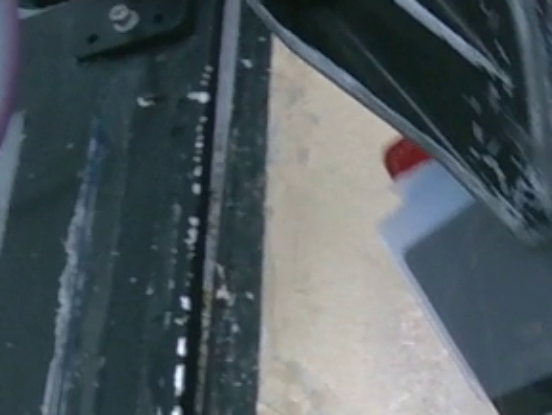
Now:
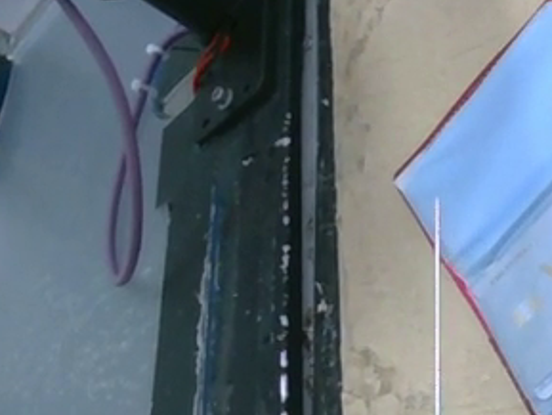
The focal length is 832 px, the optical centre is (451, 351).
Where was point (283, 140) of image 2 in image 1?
[199, 95]
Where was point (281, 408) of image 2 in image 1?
[174, 401]
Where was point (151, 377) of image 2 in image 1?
out of view
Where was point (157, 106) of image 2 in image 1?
out of view
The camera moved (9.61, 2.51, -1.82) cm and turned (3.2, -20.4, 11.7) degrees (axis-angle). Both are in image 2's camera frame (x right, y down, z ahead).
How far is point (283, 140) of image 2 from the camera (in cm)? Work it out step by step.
Match in image 1: (199, 95)
Lens distortion: small
Without the rotation = (199, 95) rotated by (-3.2, 20.4, -11.7) degrees = (463, 180)
Shift in x = 463 − 283 = 180 px
Pixels from centre = 463 − 451 = 12 px
Depth = (focal length × move right − pixels from centre × move ahead) / shift = (832 × 9.61 − 12 × (-1.82)) / 180 = (7995.52 − (-21.84)) / 180 = 8017.36 / 180 = 44.5 cm
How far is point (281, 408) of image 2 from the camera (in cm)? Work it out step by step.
Match in image 1: (174, 401)
Lens distortion: small
Without the rotation = (174, 401) rotated by (-3.2, 20.4, -11.7) degrees = (497, 468)
Shift in x = 497 − 281 = 216 px
Pixels from centre = 497 − 451 = 46 px
Depth = (focal length × move right − pixels from centre × move ahead) / shift = (832 × 9.61 − 46 × (-1.82)) / 216 = (7995.52 − (-83.72)) / 216 = 8079.24 / 216 = 37.4 cm
